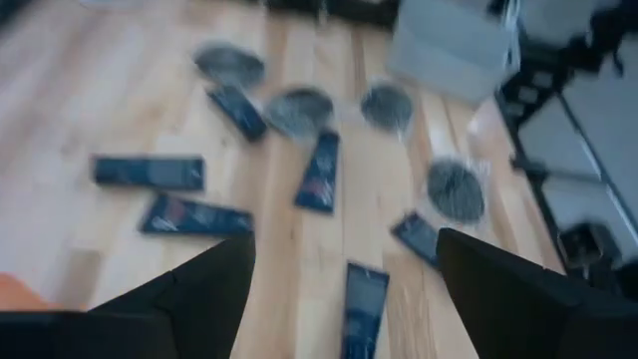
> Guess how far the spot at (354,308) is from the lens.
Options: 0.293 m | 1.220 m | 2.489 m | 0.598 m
0.293 m
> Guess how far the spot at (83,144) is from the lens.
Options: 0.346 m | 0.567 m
0.346 m
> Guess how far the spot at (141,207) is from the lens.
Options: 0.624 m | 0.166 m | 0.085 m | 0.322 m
0.322 m
